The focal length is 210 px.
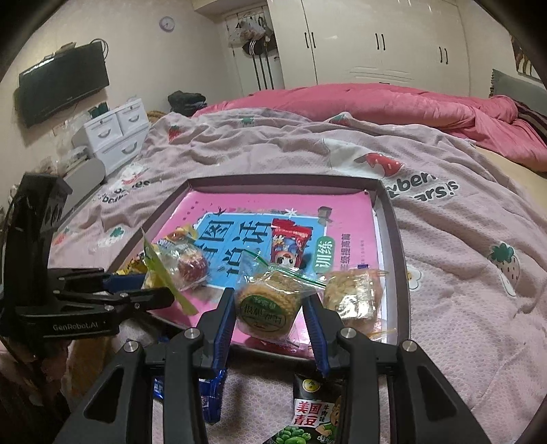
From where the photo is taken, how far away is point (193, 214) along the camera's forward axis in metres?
0.294

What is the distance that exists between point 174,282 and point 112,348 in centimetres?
11.4

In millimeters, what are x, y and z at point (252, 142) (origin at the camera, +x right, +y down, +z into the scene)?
(-42, -226, 454)

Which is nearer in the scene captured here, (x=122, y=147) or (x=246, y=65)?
(x=122, y=147)

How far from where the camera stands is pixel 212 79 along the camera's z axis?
2193mm

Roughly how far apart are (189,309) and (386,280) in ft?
0.578

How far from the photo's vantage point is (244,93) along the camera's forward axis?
2750mm

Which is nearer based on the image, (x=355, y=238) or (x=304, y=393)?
(x=304, y=393)

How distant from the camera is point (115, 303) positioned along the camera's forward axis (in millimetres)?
115

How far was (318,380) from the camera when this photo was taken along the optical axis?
10.7cm

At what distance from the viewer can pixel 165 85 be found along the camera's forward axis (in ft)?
5.118

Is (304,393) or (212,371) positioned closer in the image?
(212,371)

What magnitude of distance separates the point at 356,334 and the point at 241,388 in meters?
0.105

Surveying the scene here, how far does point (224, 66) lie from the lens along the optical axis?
233.0 cm

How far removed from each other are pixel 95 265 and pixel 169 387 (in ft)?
1.036

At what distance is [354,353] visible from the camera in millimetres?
64

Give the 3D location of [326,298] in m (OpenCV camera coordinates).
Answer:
(0.041, 0.044, 0.146)
